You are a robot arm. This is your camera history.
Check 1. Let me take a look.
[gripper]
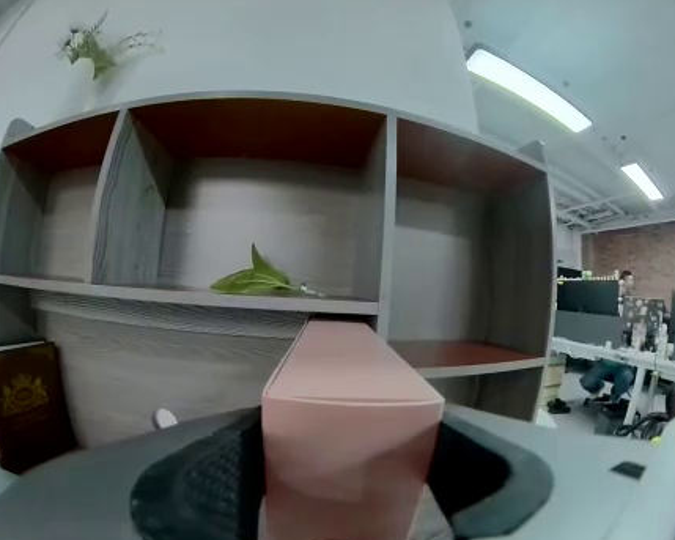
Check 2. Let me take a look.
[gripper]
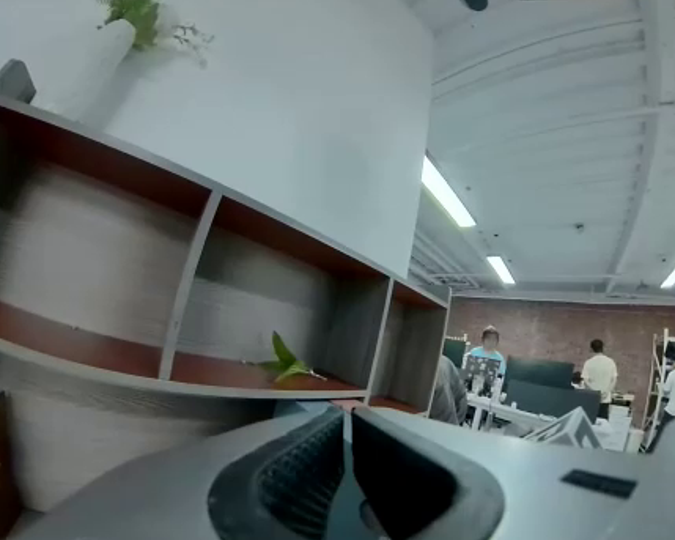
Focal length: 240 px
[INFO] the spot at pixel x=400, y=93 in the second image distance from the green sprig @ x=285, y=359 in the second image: 905 millimeters
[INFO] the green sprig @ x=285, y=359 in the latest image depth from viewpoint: 355 millimeters
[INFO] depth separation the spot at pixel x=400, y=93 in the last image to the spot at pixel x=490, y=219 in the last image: 1969 millimeters
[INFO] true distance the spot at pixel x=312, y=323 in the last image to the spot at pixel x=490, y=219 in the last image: 3088 millimeters
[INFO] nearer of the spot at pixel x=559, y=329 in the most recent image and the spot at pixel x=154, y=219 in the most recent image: The spot at pixel x=154, y=219 in the most recent image
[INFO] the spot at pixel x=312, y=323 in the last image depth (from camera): 461 millimeters
